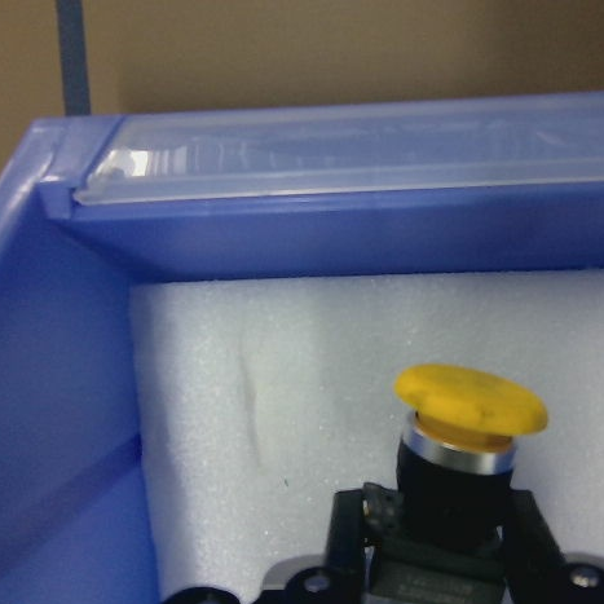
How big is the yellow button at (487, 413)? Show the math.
Actual span: about 3.6 cm
Endpoints: (395, 387), (541, 429)
Apparent span = sqrt((541 - 395)^2 + (429 - 387)^2) = 152 px
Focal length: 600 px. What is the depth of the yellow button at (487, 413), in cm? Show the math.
Distance from the camera = focal length * actual span / apparent span = 600 * 3.6 / 152 = 14.2 cm
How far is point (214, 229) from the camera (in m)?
0.168
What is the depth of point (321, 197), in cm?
15.7
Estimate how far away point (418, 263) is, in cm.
19.0
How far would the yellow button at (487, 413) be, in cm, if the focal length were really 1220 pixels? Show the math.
Distance from the camera = focal length * actual span / apparent span = 1220 * 3.6 / 152 = 28.9 cm
